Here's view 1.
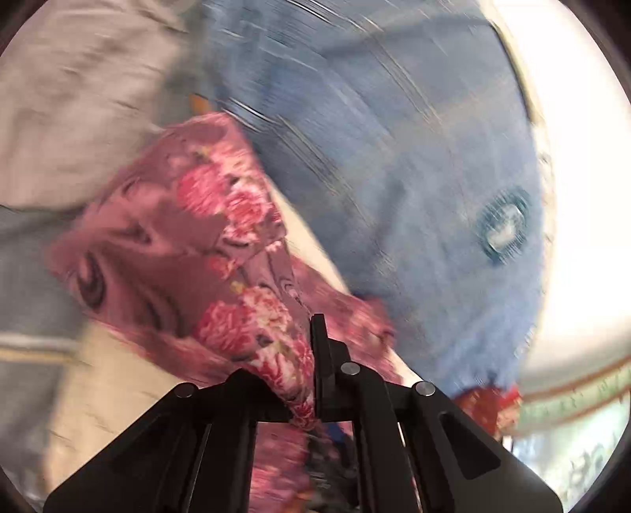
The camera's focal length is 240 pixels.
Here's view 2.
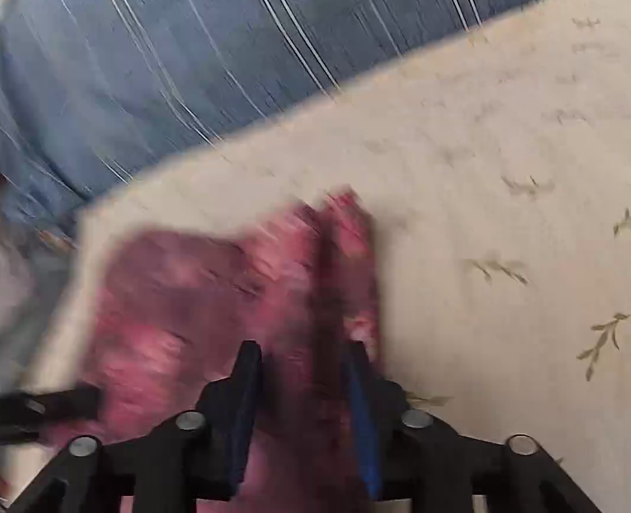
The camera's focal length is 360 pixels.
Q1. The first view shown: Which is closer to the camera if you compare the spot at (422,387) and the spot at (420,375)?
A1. I'd say the spot at (422,387).

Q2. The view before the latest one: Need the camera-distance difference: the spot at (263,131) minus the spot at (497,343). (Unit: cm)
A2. Around -22 cm, I think.

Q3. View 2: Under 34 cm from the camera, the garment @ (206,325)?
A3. Yes.

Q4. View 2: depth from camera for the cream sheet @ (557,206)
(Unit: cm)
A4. Roughly 13 cm from the viewpoint.

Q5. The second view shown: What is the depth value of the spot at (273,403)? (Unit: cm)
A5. About 11 cm.

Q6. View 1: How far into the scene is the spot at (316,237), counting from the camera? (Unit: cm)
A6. Estimated at 33 cm.

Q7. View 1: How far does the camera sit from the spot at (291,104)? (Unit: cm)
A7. The spot at (291,104) sits about 22 cm away.

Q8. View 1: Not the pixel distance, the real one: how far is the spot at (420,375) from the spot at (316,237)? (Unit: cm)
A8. Around 51 cm, point to point.

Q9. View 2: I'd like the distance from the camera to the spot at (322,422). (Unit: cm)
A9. The depth is 11 cm.

